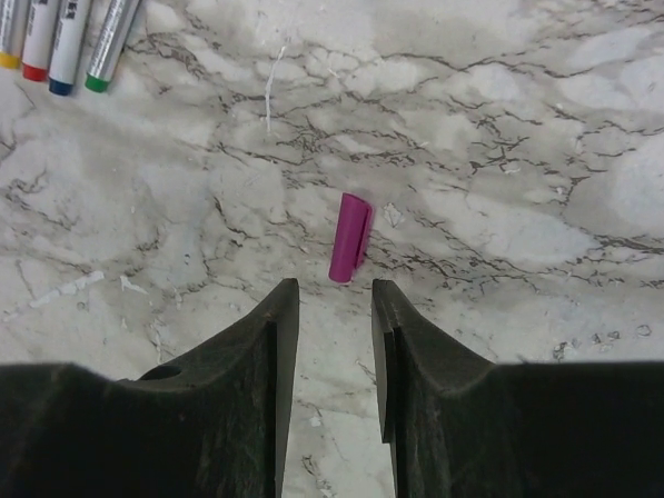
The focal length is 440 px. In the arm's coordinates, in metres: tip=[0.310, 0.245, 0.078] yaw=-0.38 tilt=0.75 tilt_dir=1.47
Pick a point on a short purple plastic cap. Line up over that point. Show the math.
Short purple plastic cap: pixel (352, 237)
Spot straight below the gripper: (372, 249)
Gap right in the picture ≈ -0.007 m
Gap up in the picture ≈ 0.008 m
Picture right, in the arm's axes = (cos(yaw), sin(yaw)) = (cos(-0.38), sin(-0.38)) = (0.929, -0.371)
Picture up, in the arm's axes = (-sin(yaw), cos(yaw)) = (0.371, 0.929)
Move = gap right · picture right + gap up · picture up = -0.007 · (0.929, -0.371) + 0.008 · (0.371, 0.929) = (-0.004, 0.010) m
New position = tip + move = (0.310, 0.245) + (-0.004, 0.010) = (0.306, 0.255) m
Distance to move = √((-0.004)² + 0.010²) = 0.011 m
Lined up to begin with (within 0.02 m)? 0.011 < 0.02, so yes
